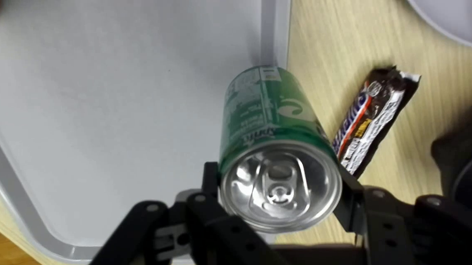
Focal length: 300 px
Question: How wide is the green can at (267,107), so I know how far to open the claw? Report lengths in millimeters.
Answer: 53 mm

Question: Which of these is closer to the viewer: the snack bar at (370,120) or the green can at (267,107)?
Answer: the green can

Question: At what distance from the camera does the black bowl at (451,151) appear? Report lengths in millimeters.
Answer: 255 mm

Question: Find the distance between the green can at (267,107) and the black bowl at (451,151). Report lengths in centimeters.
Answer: 20 cm

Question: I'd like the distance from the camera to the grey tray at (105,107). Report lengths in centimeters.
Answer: 28 cm

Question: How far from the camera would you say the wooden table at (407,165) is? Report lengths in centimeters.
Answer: 31 cm

